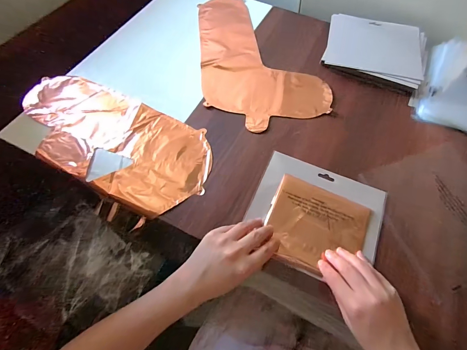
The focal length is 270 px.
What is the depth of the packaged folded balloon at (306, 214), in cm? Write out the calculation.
Edge pixels: (251, 200), (377, 247)
Actual span ~ 20.7 cm
Span in pixels = sqrt((377 - 251)**2 + (247 - 200)**2) = 134 px
Distance from the camera = focal length * actual span / span in pixels = 270 * 20.7 / 134 = 41.7 cm
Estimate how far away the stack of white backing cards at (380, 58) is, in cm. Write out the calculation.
Edge pixels: (327, 40), (425, 62)
Actual span ~ 22.0 cm
Span in pixels = sqrt((425 - 327)**2 + (62 - 40)**2) = 100 px
Distance from the camera = focal length * actual span / span in pixels = 270 * 22.0 / 100 = 59.4 cm
